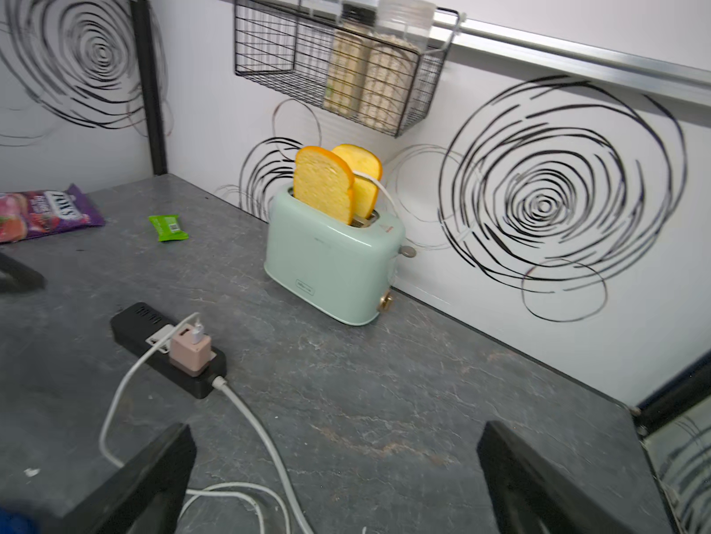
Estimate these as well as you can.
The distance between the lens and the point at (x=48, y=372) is 13.0 in.
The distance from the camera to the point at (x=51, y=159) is 23.5 in.
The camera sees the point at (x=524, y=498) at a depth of 3.1 in.
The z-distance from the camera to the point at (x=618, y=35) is 14.9 in.
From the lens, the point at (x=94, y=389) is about 13.0 in away.
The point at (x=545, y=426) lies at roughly 18.2 in from the camera.
